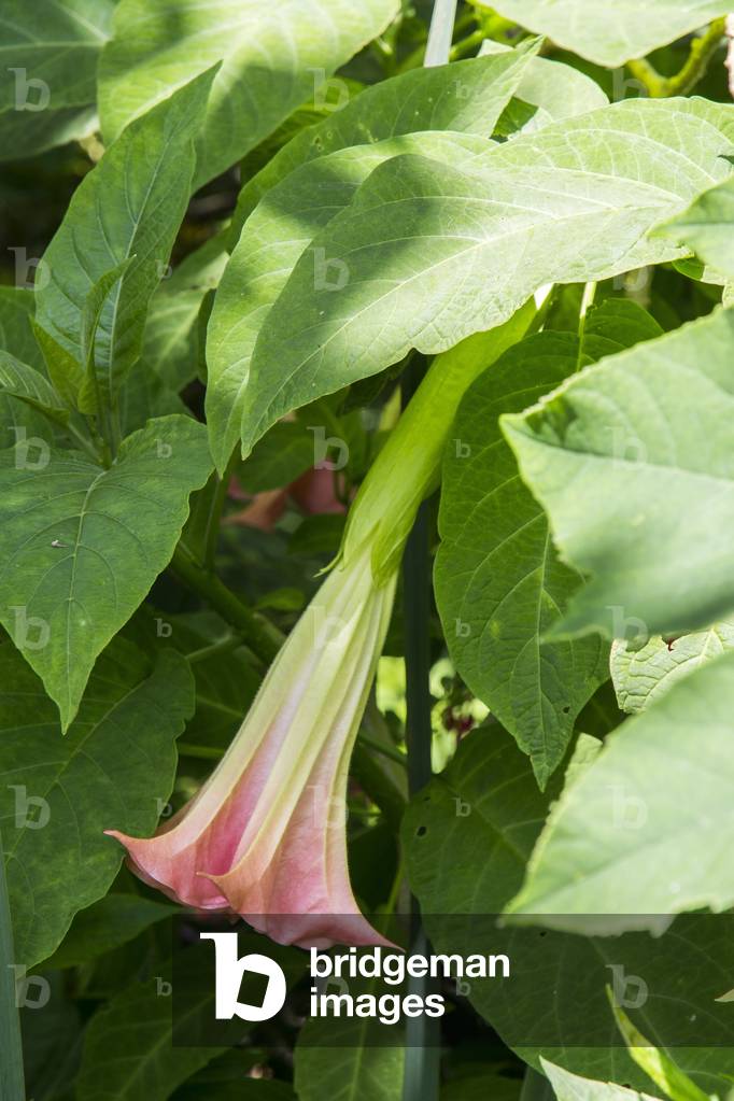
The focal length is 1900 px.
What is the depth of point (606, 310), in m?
0.683
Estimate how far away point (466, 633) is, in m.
0.664
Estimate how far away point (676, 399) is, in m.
0.465
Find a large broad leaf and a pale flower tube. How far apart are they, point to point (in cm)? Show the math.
Large broad leaf: at (518, 547), depth ~ 67.0 cm
Pale flower tube: at (314, 708), depth ~ 66.9 cm
Difference across the image ~ 9.1 cm
Depth difference = 67.0 - 66.9 = 0.1 cm
Total distance = sqrt(difference across the image**2 + depth difference**2) = sqrt(9.1**2 + 0.1**2) = 9.1 cm
